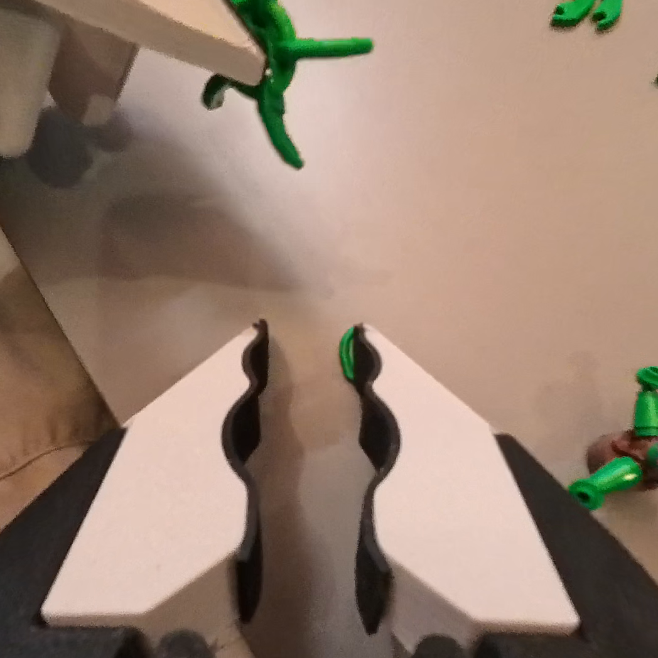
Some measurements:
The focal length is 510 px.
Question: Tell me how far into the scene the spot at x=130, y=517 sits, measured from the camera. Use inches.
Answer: about 2.9in

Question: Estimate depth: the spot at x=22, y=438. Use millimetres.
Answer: about 190mm

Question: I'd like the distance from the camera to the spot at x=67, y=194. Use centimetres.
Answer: about 18.1cm

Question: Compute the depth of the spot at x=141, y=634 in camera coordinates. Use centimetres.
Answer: about 5.9cm

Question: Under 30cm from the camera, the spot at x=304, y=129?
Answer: yes

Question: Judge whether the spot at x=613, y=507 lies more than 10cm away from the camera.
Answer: yes

